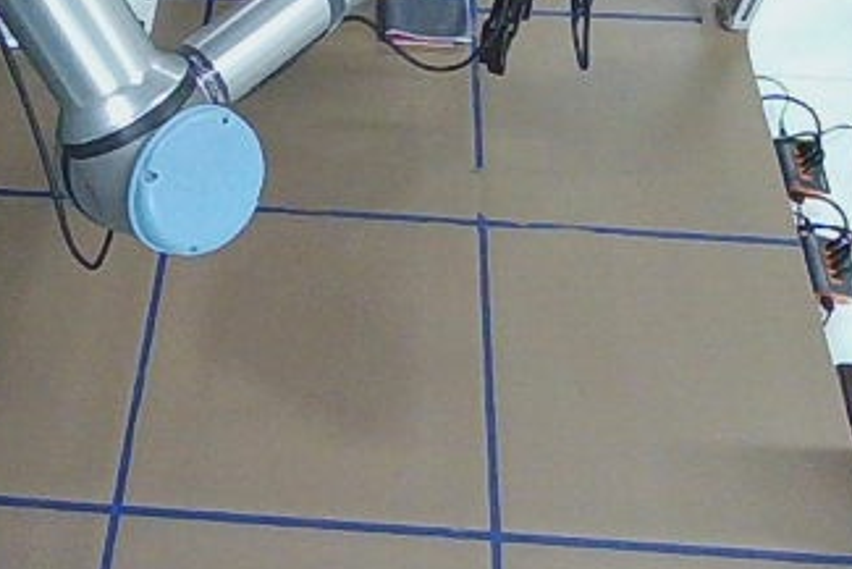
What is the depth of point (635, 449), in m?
1.062
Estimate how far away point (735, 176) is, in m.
1.282
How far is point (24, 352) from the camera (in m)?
1.128
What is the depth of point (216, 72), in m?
0.901
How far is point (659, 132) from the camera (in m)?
1.335
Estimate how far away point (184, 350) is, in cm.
113.5
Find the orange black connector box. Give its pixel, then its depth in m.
(800, 156), 1.381 m
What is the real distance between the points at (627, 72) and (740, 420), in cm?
54.2
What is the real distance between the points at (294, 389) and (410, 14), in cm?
62.8
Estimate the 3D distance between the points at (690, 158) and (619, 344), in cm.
32.3
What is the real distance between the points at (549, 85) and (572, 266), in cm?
31.2
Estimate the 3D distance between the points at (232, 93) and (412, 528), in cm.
48.6
